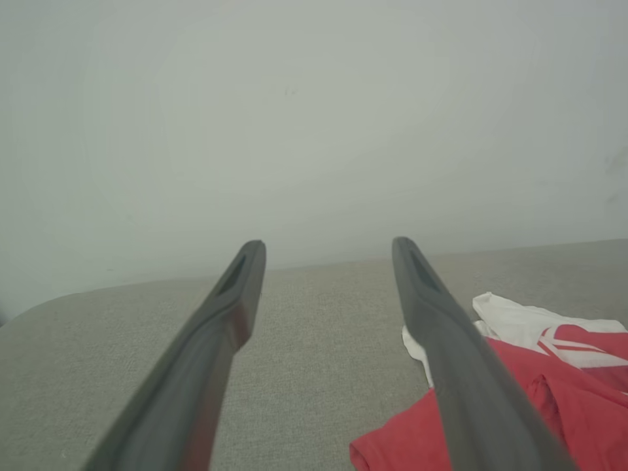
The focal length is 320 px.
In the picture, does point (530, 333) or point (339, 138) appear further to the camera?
point (339, 138)

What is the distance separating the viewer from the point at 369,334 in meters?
0.333

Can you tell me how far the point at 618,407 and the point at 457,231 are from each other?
1.751 ft

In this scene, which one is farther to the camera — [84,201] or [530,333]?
[84,201]

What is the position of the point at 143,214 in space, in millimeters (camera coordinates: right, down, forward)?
(-320, -39, 627)

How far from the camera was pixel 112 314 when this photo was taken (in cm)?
41.0

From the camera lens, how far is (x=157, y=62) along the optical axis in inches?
20.73

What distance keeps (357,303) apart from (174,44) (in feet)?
1.637

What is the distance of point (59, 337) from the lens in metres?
0.380

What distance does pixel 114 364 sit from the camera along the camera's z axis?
1.075ft

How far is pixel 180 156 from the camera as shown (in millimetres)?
588

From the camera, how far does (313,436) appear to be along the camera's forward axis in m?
0.241

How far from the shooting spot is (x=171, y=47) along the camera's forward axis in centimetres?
52.0

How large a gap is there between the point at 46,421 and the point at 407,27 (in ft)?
2.267

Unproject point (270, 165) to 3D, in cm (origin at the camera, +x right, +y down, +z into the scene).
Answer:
(-8.1, -13.2, 60.4)

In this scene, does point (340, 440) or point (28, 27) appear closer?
point (340, 440)

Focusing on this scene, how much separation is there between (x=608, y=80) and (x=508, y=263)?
0.497m
